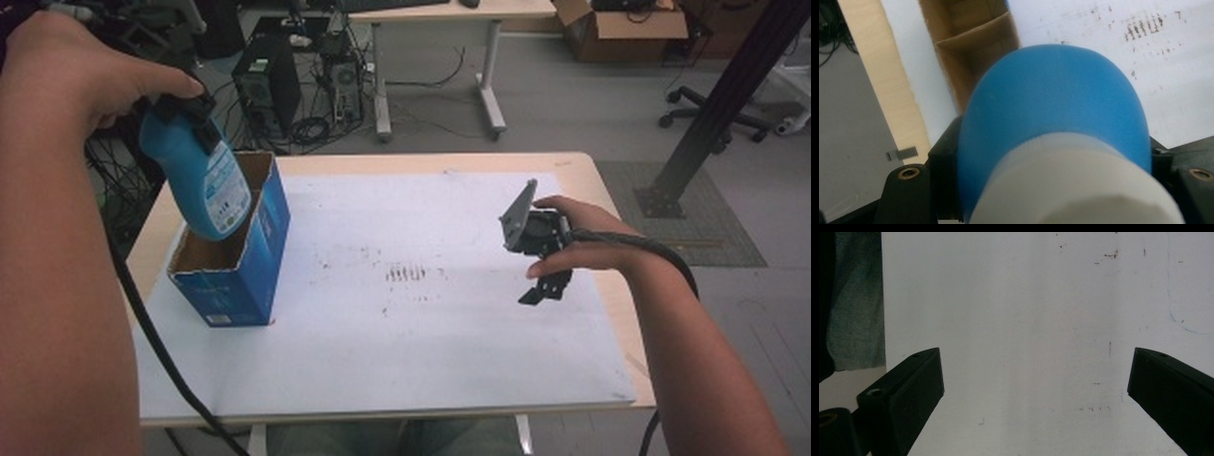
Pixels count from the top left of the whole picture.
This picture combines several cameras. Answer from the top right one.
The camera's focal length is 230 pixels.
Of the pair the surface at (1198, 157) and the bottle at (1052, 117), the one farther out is the surface at (1198, 157).
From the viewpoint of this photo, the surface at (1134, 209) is 2.0 inches away.
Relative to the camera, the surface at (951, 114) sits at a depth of 18.2 inches.
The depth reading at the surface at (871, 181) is 47.6 inches.
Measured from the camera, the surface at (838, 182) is 48.0 inches away.
